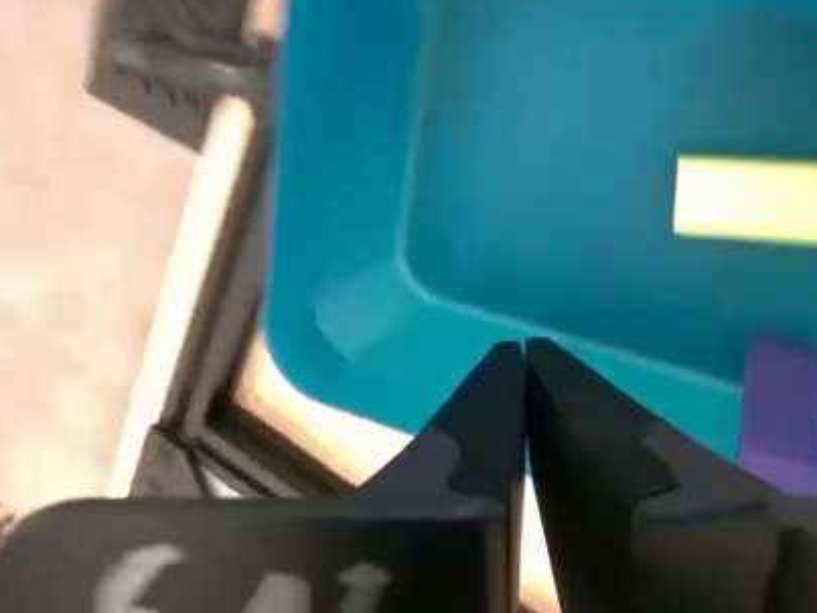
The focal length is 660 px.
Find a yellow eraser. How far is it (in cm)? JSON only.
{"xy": [773, 203], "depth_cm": 17.7}
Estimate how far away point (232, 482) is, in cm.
26.6
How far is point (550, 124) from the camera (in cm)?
19.9
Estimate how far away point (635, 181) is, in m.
0.195
